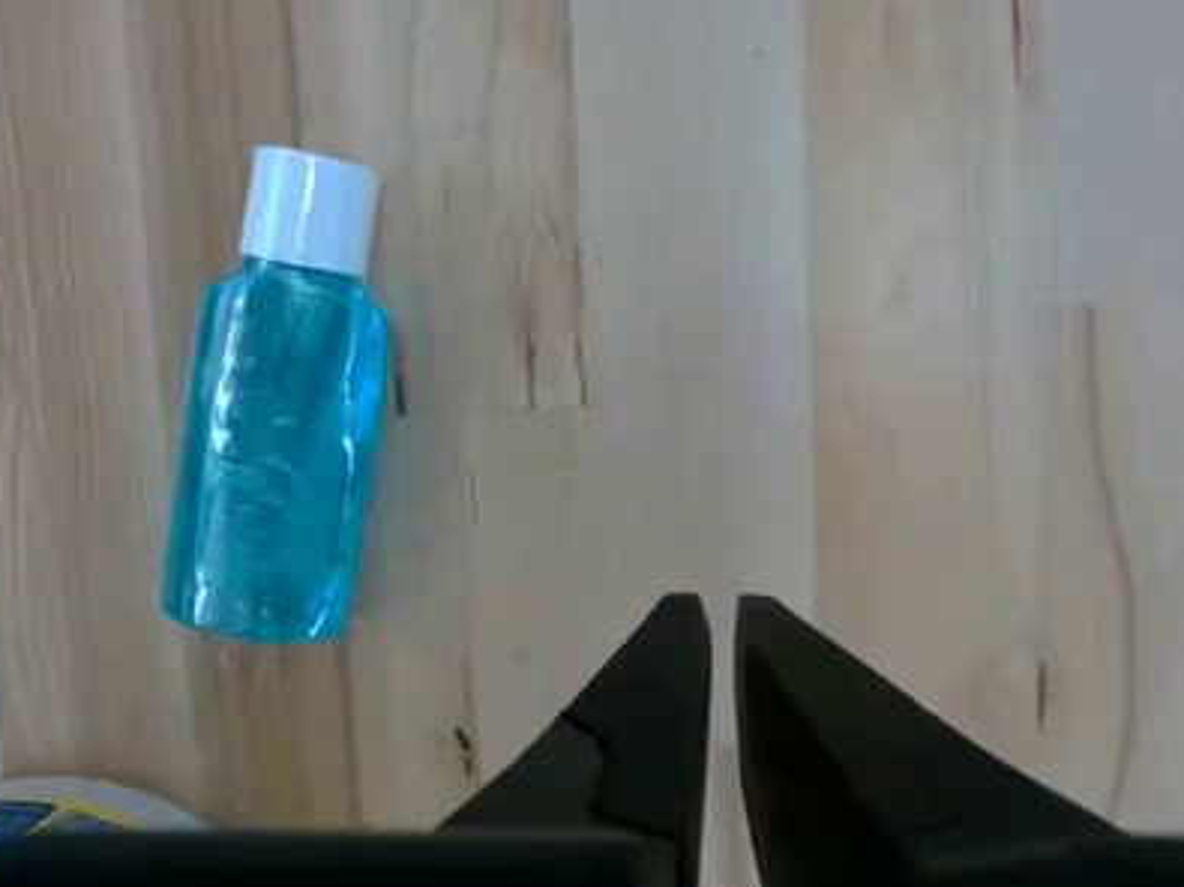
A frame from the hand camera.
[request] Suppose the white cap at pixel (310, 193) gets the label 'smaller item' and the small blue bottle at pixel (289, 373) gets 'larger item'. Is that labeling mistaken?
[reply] no
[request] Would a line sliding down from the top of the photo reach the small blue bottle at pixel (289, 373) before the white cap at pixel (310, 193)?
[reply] no
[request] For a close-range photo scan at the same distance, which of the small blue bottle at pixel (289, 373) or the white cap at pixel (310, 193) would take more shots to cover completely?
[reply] the small blue bottle
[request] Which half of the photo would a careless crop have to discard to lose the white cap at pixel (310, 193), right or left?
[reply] left
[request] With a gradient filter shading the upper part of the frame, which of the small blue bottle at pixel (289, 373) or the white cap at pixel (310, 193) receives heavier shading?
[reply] the white cap
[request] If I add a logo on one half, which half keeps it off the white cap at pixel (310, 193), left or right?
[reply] right
